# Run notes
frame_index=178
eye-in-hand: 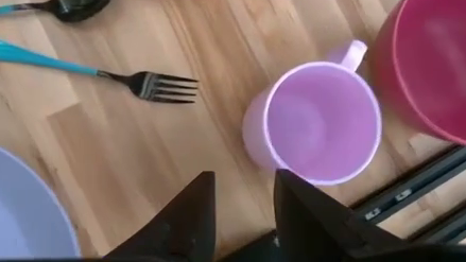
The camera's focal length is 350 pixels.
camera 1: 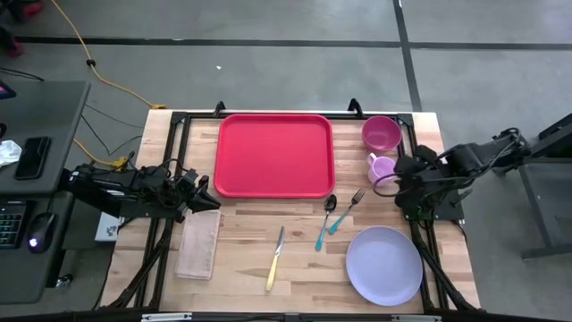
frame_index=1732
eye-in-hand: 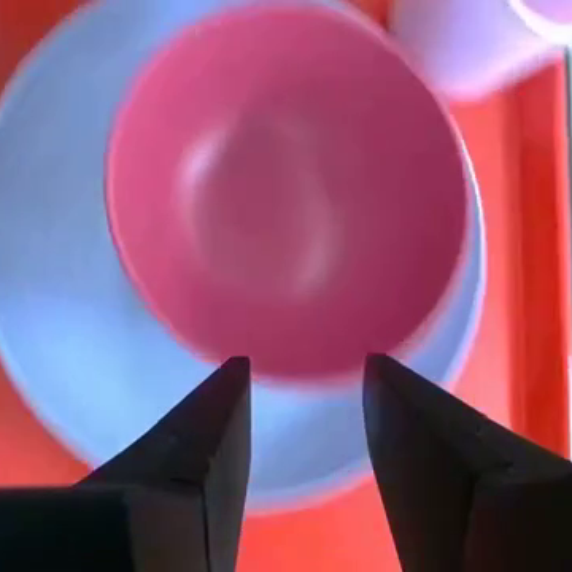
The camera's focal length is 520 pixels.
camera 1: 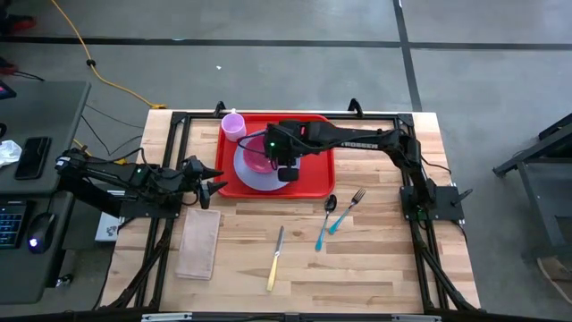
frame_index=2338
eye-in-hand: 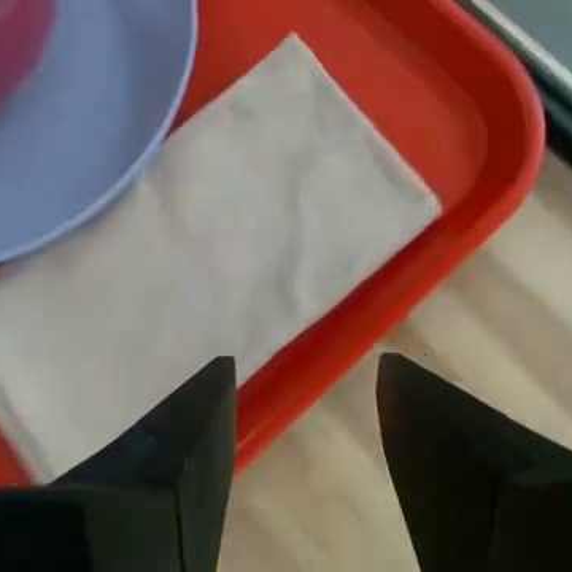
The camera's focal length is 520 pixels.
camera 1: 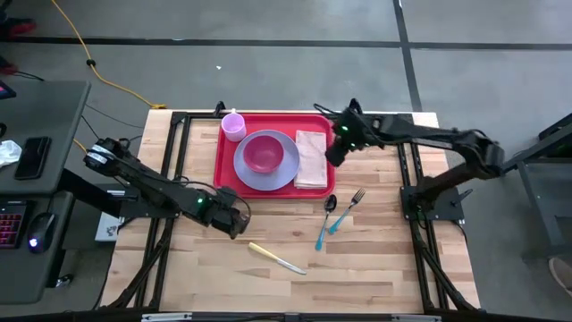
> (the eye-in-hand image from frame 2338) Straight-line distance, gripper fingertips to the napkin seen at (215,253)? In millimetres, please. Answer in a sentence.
Distance is 158 millimeters.
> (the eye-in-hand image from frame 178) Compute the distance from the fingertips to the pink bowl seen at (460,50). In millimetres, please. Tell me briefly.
Approximately 337 millimeters.
